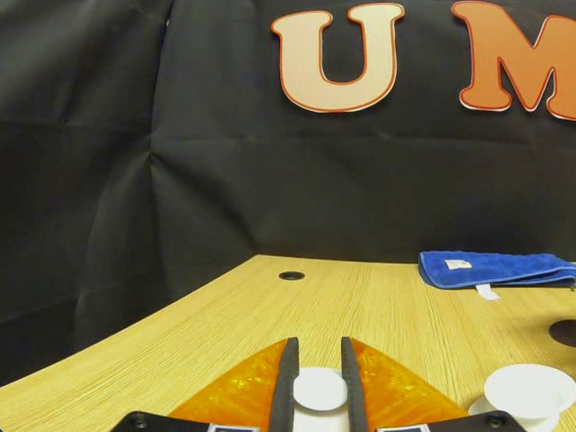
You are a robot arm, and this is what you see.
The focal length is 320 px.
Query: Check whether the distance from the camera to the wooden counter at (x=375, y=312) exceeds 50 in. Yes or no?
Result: No.
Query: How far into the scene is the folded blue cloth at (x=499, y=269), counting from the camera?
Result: Roughly 22.6 in.
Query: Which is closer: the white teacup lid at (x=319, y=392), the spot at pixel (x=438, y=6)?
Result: The white teacup lid at (x=319, y=392).
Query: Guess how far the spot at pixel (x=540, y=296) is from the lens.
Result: Roughly 18.1 in.
